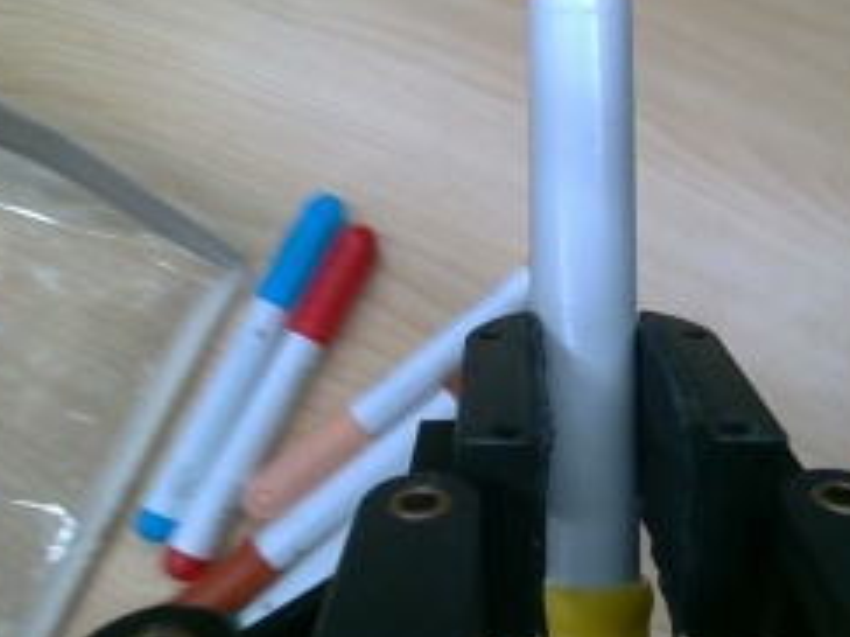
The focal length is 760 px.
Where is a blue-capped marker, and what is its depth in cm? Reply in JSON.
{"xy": [215, 418], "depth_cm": 26.1}
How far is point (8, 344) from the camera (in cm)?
28.5
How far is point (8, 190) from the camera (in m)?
0.305
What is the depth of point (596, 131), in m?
0.104
